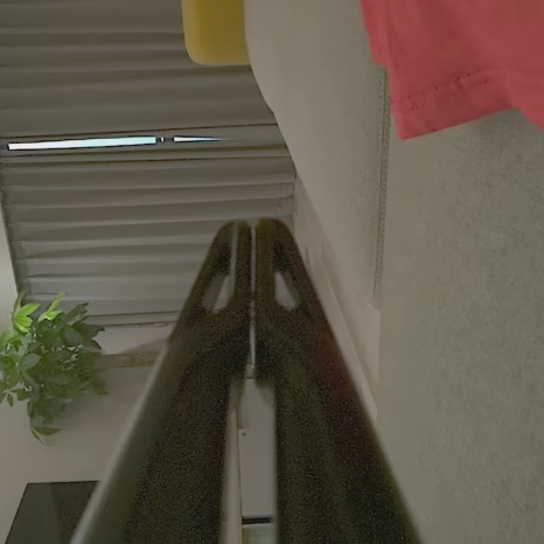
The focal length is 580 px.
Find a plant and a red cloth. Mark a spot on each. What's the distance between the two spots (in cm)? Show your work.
Plant: at (46, 348), depth ≈ 341.6 cm
Red cloth: at (497, 39), depth ≈ 16.9 cm
Offset in the image plane ≈ 160.0 cm
Depth offset = 341.6 - 16.9 = 324.7 cm
Distance = √(offset in the image plane² + depth offset²) = √(160.0² + 324.7²) = 362.0 cm
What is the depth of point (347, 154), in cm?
64.9
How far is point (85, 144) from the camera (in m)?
3.863
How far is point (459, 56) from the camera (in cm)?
19.9
